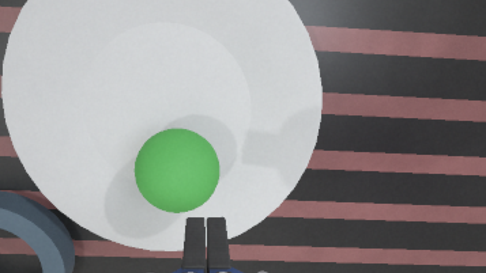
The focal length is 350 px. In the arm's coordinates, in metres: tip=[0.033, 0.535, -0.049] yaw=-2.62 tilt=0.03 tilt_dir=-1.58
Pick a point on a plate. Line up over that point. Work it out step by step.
Plate: pixel (155, 69)
Spot straight below the gripper: (204, 192)
Gap right in the image ~ -0.032 m
Gap up in the image ~ 0.069 m
Image right, in the arm's axes = (cos(yaw), sin(yaw)) = (cos(-2.62), sin(-2.62)) = (-0.867, -0.498)
Image up, in the arm's axes = (-sin(yaw), cos(yaw)) = (0.498, -0.867)
Move = gap right * image right + gap up * image up = -0.032 * (-0.867, -0.498) + 0.069 * (0.498, -0.867) = (0.062, -0.044) m
Target = tip + move = (0.033, 0.535) + (0.062, -0.044) = (0.095, 0.491) m
Length of the move = sqrt(0.062**2 + (-0.044)**2) = 0.076 m
Lined up already (within 0.02 m)? 0.076 >= 0.02, so no
